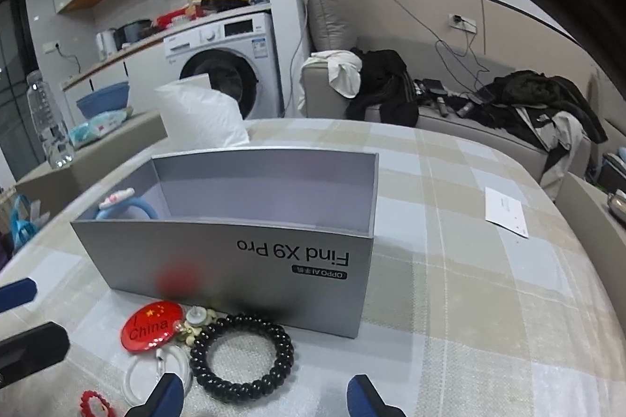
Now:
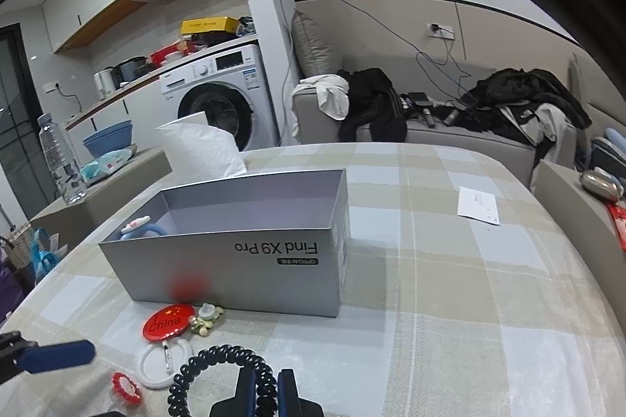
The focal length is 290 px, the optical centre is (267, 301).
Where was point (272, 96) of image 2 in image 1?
[280, 67]
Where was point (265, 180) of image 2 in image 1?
[273, 155]
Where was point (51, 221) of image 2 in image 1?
[35, 186]
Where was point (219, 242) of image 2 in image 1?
[218, 235]
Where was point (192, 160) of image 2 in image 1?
[191, 126]
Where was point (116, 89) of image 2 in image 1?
[118, 50]
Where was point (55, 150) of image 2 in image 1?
[43, 111]
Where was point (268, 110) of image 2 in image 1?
[274, 81]
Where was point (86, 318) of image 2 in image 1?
[59, 305]
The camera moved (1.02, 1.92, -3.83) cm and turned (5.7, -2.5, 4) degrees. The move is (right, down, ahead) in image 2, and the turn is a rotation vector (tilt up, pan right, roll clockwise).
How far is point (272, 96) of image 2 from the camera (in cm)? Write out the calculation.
Match in image 1: (280, 67)
Lens distortion: too large to triangulate
Estimated depth ≈ 117.2 cm
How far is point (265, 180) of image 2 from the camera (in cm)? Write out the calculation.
Match in image 1: (273, 155)
Lens distortion: too large to triangulate
Estimated depth ≈ 22.3 cm
